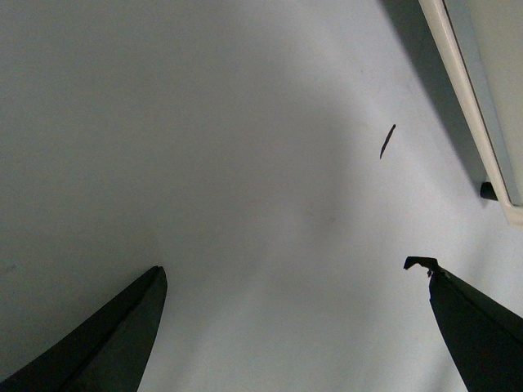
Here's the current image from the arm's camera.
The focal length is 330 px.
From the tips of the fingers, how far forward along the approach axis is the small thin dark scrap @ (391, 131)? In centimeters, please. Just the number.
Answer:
10.0
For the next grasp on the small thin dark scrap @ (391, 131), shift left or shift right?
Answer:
right
